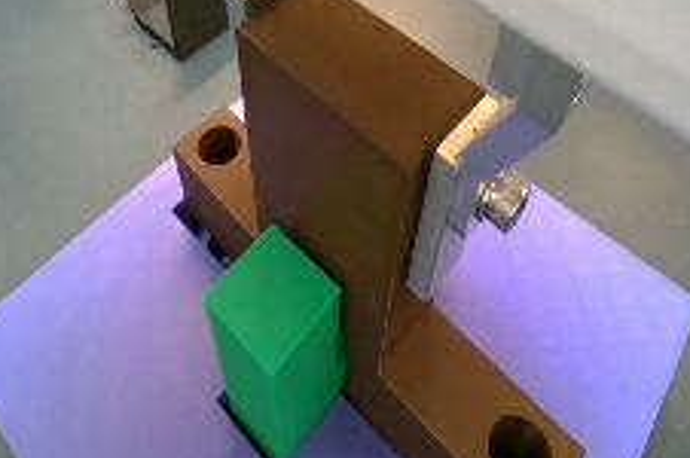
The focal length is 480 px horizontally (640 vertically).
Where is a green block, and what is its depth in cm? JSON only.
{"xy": [276, 331], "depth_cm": 13.8}
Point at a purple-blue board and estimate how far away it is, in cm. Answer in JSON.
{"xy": [117, 407], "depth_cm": 18.7}
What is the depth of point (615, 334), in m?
0.200
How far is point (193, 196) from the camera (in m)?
0.229
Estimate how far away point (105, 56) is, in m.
0.383
